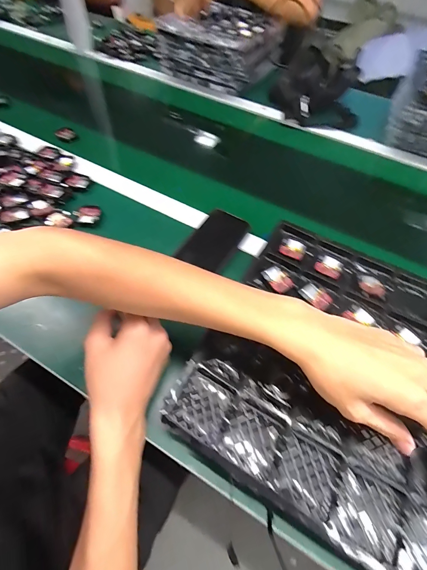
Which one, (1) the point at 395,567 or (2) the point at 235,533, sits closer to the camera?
(1) the point at 395,567

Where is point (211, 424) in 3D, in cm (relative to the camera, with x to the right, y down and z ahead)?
(-0.2, 14.5, 29.3)

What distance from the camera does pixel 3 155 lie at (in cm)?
53.8

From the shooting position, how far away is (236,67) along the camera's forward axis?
2.302 feet

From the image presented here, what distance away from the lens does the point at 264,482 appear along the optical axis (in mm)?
260

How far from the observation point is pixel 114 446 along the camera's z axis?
26.7 centimetres

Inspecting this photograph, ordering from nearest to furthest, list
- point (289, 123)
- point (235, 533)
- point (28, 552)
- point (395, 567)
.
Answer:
point (395, 567) → point (28, 552) → point (289, 123) → point (235, 533)

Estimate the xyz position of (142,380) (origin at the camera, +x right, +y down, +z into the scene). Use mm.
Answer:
(-75, 102, 300)

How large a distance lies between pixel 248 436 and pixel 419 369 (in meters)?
0.17

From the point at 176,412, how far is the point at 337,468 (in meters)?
0.17

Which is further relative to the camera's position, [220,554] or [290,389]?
[220,554]

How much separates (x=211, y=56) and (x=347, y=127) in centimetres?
39.8

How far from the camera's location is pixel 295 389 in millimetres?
317

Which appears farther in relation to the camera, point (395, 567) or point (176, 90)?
point (176, 90)

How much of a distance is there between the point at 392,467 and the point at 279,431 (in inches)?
4.50

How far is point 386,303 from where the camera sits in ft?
1.23

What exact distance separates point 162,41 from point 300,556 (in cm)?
145.2

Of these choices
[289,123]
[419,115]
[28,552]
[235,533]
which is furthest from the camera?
[235,533]

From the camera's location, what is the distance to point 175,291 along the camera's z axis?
0.820ft

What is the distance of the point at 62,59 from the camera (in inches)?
35.32

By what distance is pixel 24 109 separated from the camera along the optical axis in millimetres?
693

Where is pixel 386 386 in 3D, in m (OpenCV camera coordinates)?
(0.140, 0.082, 0.227)
